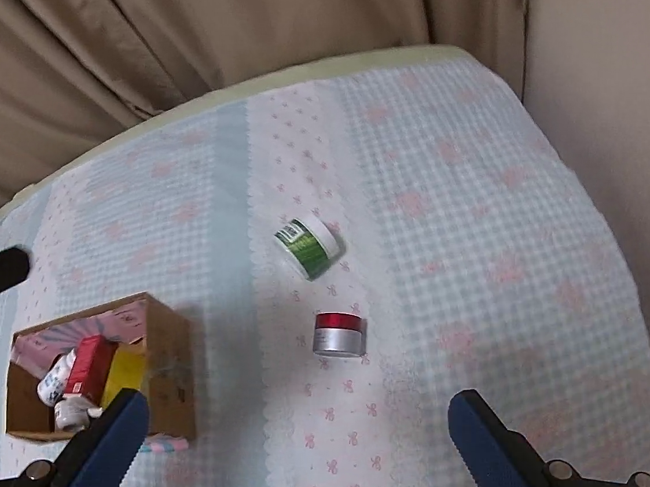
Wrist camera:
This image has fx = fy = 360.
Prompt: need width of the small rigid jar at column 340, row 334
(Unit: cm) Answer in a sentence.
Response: The real-world width of the small rigid jar at column 340, row 334 is close to 5.5 cm.

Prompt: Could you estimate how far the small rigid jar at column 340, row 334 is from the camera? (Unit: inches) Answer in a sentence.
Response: The small rigid jar at column 340, row 334 appears at a camera distance of 14.1 in.

